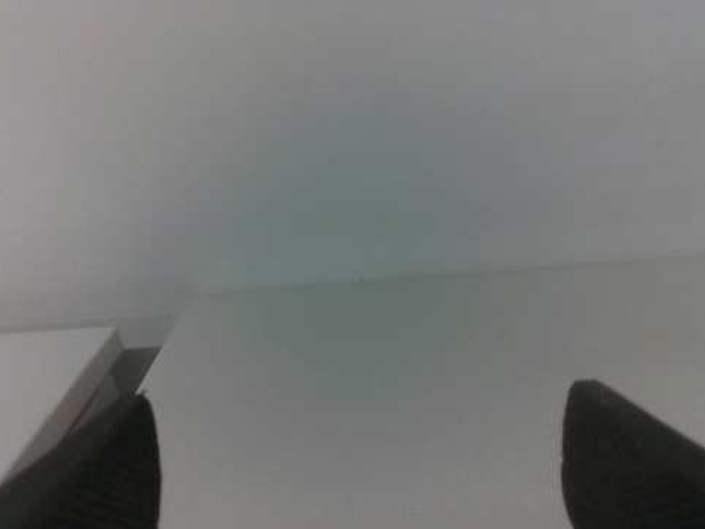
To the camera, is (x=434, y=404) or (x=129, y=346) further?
(x=129, y=346)

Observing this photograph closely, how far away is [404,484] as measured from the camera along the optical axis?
1.272ft

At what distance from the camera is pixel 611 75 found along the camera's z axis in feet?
1.893

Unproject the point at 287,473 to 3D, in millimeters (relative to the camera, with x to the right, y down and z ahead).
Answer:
(-40, 128, 406)

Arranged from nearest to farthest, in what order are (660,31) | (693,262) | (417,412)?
(417,412)
(660,31)
(693,262)

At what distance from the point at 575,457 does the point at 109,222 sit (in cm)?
60.1

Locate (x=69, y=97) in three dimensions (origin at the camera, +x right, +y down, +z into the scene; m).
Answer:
(-0.253, -0.149, 0.595)

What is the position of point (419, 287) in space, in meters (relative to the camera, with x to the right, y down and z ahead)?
(0.064, 0.022, 0.637)

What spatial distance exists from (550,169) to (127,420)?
0.562 metres

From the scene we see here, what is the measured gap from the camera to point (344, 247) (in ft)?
2.128

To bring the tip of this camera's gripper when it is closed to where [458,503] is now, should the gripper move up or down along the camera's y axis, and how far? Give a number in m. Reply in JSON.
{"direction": "down", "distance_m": 0.103}

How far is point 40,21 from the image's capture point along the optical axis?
56.9 centimetres

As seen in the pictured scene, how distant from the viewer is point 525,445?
1.340 feet

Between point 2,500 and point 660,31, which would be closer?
point 2,500

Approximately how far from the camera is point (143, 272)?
665 mm

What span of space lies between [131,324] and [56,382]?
0.521 feet

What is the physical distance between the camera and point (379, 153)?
60.9 cm

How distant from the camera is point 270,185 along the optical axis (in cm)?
62.4

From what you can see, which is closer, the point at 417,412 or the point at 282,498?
the point at 282,498

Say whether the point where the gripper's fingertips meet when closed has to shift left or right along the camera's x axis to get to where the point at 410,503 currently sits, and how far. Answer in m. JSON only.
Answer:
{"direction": "right", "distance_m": 0.030}

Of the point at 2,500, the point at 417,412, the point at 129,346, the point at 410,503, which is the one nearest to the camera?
the point at 2,500

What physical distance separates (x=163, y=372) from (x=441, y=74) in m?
0.345

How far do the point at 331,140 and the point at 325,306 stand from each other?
15.3 cm

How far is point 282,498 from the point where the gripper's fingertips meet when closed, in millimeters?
293

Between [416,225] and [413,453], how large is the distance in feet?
0.898

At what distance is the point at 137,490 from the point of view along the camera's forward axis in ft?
0.351

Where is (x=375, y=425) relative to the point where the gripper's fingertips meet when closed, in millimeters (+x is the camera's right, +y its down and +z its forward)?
(13, 78, 325)
